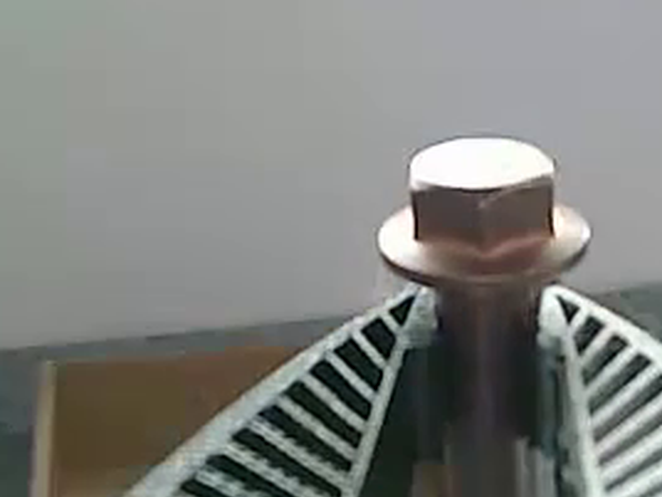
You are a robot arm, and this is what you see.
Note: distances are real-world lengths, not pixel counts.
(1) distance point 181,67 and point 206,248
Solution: 3.5 inches
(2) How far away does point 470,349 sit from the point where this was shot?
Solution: 4.5 inches
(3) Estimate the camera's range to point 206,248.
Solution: 21.2 inches
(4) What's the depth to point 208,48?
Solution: 19.6 inches
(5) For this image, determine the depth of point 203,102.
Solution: 20.0 inches
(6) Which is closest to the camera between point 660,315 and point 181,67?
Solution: point 181,67
